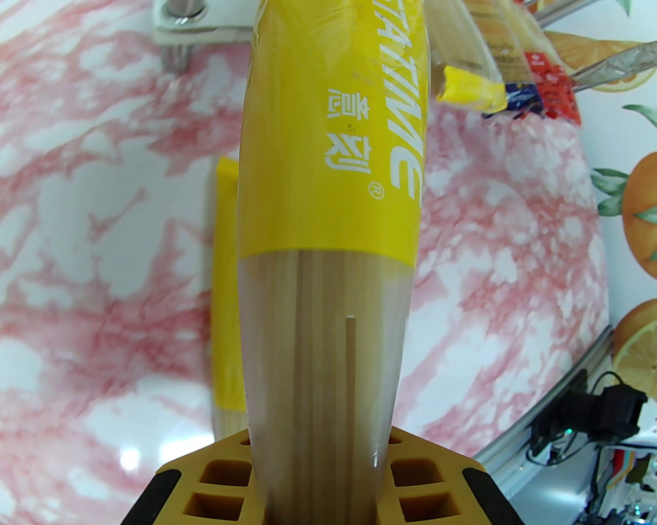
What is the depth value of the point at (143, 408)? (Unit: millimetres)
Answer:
Around 191mm.
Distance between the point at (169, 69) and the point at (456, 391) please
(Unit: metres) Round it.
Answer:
0.38m or so.
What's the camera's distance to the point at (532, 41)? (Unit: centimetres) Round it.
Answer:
I'd estimate 26cm.
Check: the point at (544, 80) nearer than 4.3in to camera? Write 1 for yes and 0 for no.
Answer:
0
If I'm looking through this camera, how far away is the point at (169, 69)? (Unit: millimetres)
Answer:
Estimated at 210mm.
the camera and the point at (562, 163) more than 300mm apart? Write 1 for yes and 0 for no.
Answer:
1
